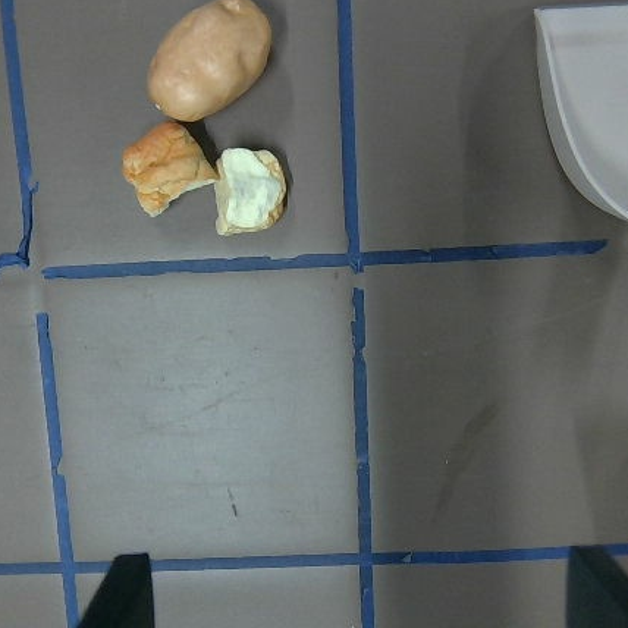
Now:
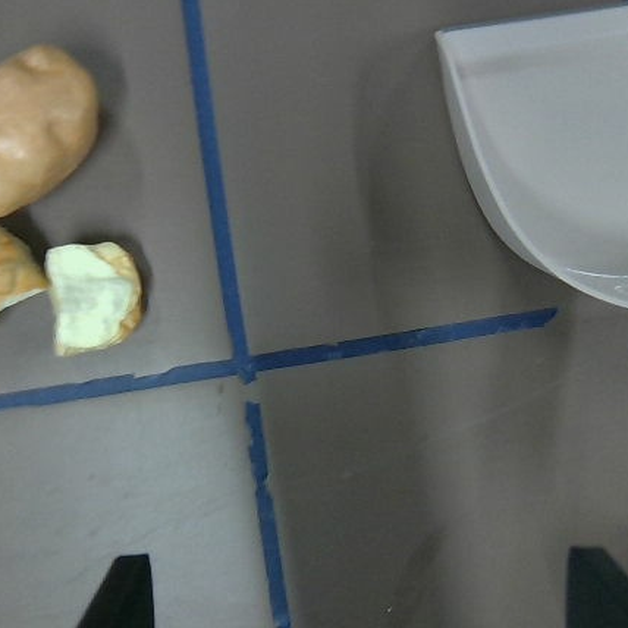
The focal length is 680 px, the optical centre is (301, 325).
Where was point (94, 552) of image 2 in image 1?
[226, 388]
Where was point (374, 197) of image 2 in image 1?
[472, 136]
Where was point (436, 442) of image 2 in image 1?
[497, 335]
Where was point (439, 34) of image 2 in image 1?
[537, 11]
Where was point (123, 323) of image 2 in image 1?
[271, 213]
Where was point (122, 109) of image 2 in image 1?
[286, 49]
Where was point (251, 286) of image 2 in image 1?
[368, 197]
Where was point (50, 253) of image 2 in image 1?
[224, 153]
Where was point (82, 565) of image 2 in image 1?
[215, 399]
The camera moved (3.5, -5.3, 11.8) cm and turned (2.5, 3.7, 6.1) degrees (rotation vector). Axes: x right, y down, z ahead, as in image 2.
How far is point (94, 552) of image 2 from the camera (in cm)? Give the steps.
Same point in image 1: (226, 388)
Lens distortion: small
Without the rotation = (226, 388) rotated by (-2.5, -3.7, -6.1) degrees = (190, 429)
Parallax in y = 429 - 552 = -123 px
Pixels from centre = 429 - 325 = 104 px
Depth = (focal length * move down - pixels from centre * move ahead) / parallax = (680 * (-5.3) - 104 * 11.8) / (-123) = (-3604 - 1227.2) / (-123) = -4831.2 / (-123) = 39.3 cm
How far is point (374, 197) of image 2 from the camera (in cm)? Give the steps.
Same point in image 1: (472, 136)
Lens distortion: small
Without the rotation = (472, 136) rotated by (-2.5, -3.7, -6.1) degrees = (406, 155)
Parallax in y = 155 - 197 = -42 px
Pixels from centre = 155 - 325 = -170 px
Depth = (focal length * move down - pixels from centre * move ahead) / parallax = (680 * (-5.3) - (-170) * 11.8) / (-42) = (-3604 - (-2006)) / (-42) = -1598 / (-42) = 38.0 cm
